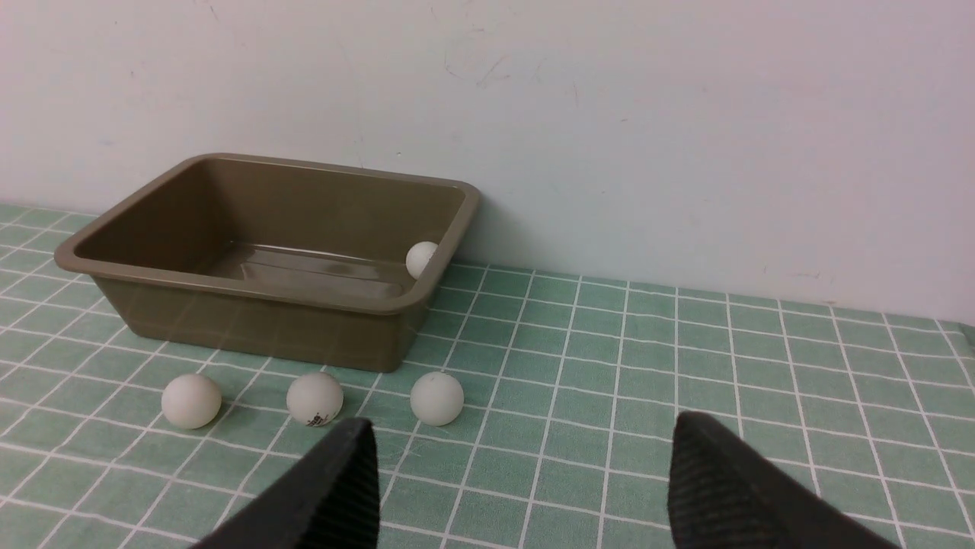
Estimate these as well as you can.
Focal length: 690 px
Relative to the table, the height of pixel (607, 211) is 77 mm.
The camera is 376 mm above the table.
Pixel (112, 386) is 0 mm above the table.
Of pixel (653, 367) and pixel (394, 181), pixel (394, 181) is higher.
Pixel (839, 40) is 249 mm above the table.
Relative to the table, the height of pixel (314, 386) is 35 mm.
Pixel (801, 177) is 131 mm above the table.
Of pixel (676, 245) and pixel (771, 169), pixel (676, 245) is lower.
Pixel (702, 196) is 103 mm above the table.
